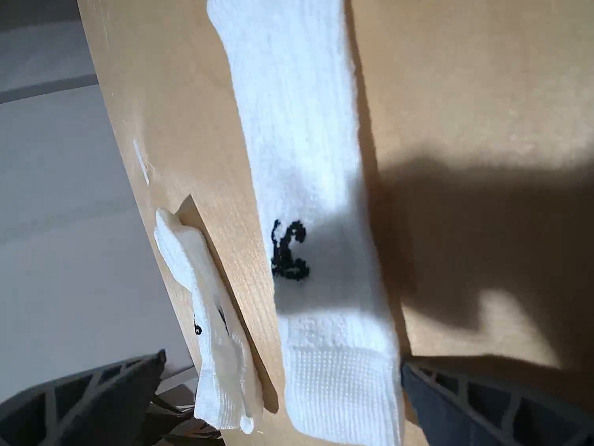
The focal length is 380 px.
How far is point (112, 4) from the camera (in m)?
0.286
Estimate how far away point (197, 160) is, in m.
0.221
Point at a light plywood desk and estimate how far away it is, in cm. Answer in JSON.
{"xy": [510, 28], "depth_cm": 6.3}
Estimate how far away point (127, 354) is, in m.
1.627
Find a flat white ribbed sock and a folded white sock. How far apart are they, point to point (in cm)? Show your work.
Flat white ribbed sock: at (289, 84), depth ≈ 11.8 cm
Folded white sock: at (202, 318), depth ≈ 24.1 cm
Gap across the image ≈ 11.0 cm
Depth gap = 24.1 − 11.8 = 12.3 cm
Straight-line distance = √(gap across the image² + depth gap²) = √(11.0² + 12.3²) = 16.5 cm
